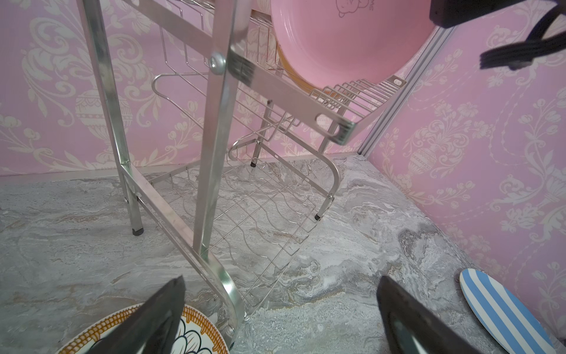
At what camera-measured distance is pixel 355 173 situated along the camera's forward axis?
2.414 feet

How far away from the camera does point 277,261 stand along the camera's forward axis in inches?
15.45

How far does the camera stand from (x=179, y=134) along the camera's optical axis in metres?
0.47

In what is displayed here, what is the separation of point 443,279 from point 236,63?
2.166 feet

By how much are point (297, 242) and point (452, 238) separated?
610mm

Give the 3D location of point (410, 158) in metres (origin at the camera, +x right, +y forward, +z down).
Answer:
(0.501, 0.768, -0.055)

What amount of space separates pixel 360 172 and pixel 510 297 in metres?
0.49

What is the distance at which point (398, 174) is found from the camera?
0.81 metres

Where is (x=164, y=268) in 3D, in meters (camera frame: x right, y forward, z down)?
(-0.189, 0.322, 0.143)

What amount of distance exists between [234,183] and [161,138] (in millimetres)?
190

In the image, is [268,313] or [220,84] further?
[268,313]

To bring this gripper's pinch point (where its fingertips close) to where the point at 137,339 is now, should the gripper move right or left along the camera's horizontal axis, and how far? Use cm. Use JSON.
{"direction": "left", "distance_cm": 4.5}

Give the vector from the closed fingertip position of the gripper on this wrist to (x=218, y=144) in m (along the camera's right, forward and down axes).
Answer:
(-0.039, 0.033, -0.069)

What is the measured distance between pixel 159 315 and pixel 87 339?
0.26 meters

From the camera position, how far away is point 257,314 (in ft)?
1.04

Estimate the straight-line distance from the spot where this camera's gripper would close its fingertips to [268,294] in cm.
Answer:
28.8

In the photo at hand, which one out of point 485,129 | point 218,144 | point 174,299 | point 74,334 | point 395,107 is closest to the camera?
point 174,299

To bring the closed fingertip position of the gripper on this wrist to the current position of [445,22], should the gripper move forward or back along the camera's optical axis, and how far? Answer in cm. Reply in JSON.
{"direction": "forward", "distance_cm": 5.1}

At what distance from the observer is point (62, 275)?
276 millimetres

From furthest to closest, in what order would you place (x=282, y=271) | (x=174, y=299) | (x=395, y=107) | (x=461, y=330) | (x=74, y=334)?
(x=395, y=107)
(x=461, y=330)
(x=282, y=271)
(x=74, y=334)
(x=174, y=299)

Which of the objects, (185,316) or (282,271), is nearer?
(185,316)

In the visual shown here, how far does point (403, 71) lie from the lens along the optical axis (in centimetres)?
70.3

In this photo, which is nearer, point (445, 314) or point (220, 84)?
point (220, 84)

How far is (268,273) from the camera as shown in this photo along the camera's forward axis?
14.59 inches

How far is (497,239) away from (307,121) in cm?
83.3

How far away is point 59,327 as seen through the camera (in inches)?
9.52

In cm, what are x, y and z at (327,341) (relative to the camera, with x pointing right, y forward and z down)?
(7.5, 32.0, 25.4)
